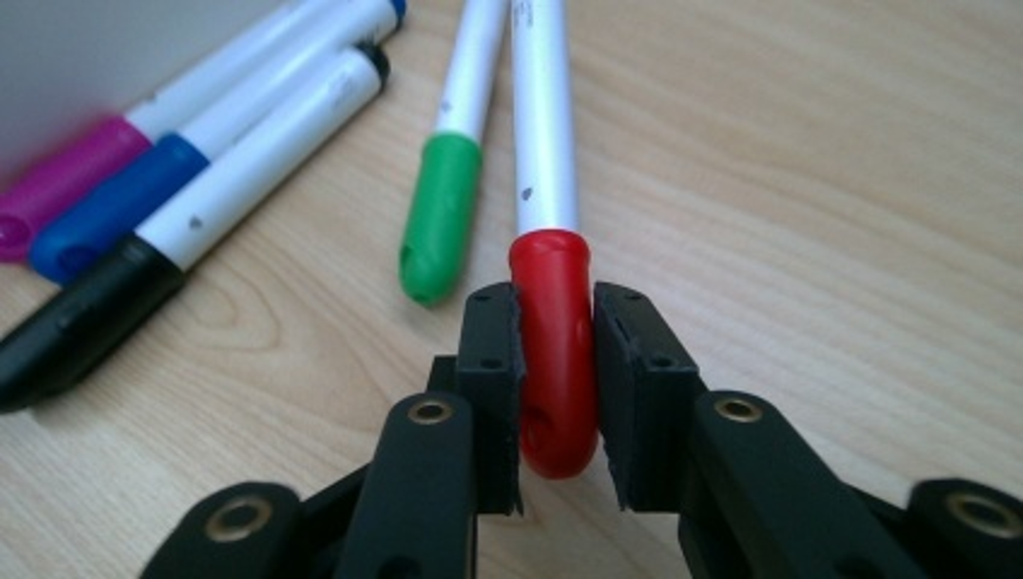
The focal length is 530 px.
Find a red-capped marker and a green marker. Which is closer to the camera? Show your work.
Red-capped marker: at (548, 259), depth ≈ 10.2 cm
Green marker: at (437, 225), depth ≈ 13.3 cm
Comparison: 10.2 < 13.3
Answer: red-capped marker
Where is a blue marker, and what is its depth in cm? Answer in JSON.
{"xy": [104, 215], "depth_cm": 13.0}
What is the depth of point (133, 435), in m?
0.121
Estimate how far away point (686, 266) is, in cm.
14.4
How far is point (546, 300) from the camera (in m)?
0.097
